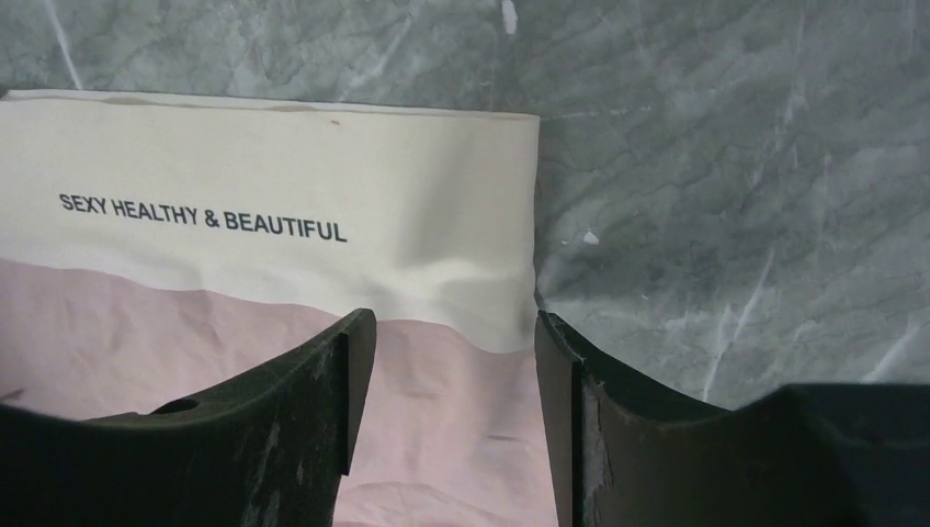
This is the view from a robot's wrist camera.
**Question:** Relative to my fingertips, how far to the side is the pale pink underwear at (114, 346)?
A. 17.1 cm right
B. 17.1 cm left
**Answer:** B.

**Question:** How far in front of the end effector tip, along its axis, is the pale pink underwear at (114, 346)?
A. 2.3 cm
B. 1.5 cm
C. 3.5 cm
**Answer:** C.

